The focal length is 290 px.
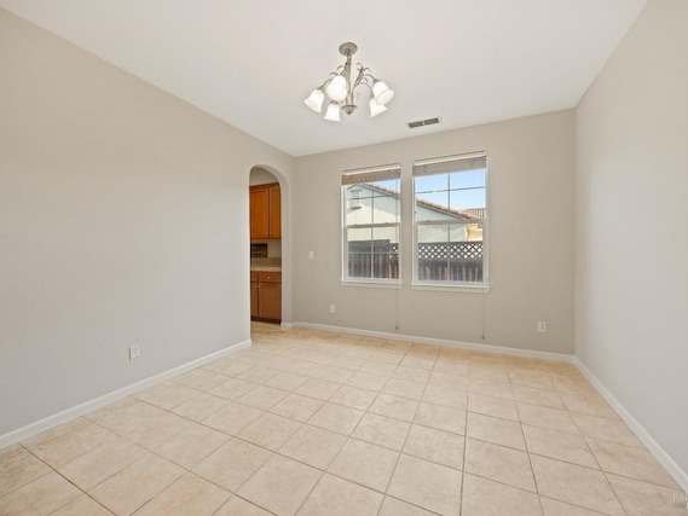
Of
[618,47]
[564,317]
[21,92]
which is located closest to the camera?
[21,92]

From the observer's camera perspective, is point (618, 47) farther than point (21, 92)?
Yes

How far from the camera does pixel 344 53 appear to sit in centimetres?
223

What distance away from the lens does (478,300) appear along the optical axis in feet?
12.1

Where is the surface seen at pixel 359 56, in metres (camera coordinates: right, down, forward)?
(0.12, -1.60, 2.32)

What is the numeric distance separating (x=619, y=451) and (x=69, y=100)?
172 inches

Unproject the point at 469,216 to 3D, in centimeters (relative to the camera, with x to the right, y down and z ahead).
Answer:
(156, -51, 375)

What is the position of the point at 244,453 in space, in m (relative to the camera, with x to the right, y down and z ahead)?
(-0.61, 1.19, 1.74)

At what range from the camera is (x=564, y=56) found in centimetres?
242

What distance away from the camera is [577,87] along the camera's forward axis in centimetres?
289

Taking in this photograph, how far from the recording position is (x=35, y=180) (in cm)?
185

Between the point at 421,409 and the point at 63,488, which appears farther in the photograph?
the point at 421,409

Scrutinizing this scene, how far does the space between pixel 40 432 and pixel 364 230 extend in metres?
3.77

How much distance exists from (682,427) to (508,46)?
103 inches

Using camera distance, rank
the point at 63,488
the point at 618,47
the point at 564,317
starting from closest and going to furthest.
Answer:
the point at 63,488, the point at 618,47, the point at 564,317

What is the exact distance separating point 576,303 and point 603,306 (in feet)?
2.46

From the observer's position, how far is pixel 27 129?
1.81 meters

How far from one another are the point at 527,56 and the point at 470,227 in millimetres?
1826

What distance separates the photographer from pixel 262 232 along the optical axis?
5.03 metres

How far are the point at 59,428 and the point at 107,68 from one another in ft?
9.02

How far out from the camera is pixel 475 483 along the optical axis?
158 cm

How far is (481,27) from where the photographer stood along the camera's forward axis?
2082mm

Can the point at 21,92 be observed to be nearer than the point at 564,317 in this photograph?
Yes
